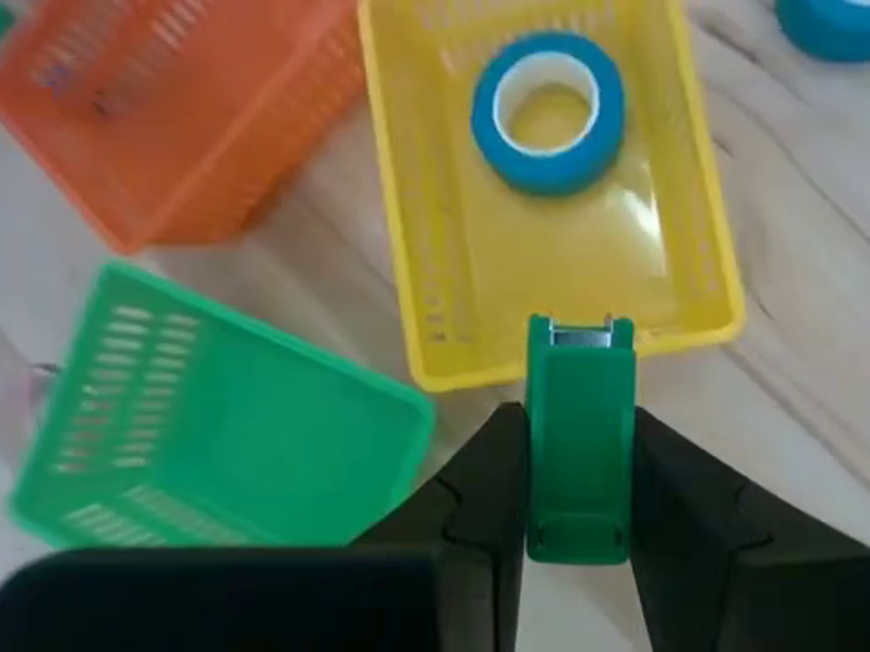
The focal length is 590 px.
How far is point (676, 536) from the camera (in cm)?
7.2
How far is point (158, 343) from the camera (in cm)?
26.3
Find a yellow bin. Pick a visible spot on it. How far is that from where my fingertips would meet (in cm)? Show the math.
Where the fingertips would meet: at (575, 430), depth ≈ 10.9 cm
Yellow bin: at (618, 250), depth ≈ 24.9 cm
Ahead = object depth - fingertip depth = 24.9 - 10.9 = 14.0 cm
Right of the fingertips ≈ 3.2 cm
Down from the fingertips ≈ -5.2 cm
Straight-line distance = sqrt(ahead^2 + right^2 + down^2) = sqrt(14.0^2 + 3.2^2 + (-5.2)^2) = 15.3 cm
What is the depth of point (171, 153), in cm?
29.2
